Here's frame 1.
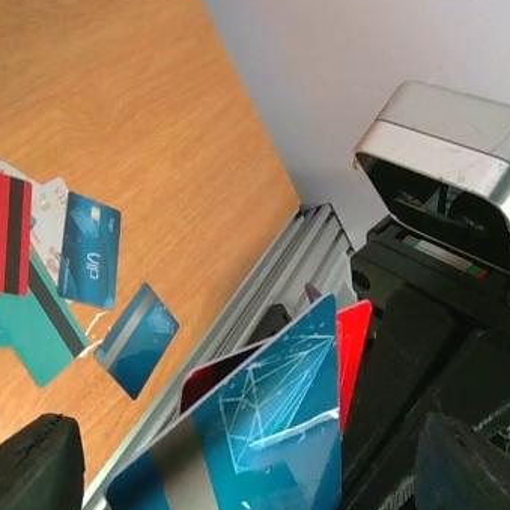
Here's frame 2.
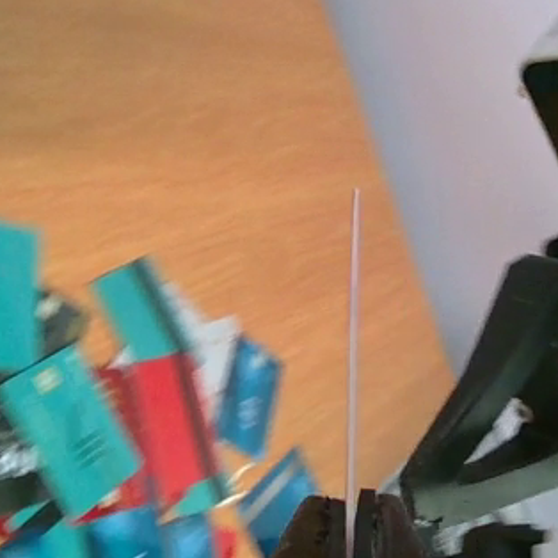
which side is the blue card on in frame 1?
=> left
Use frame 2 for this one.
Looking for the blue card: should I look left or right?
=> left
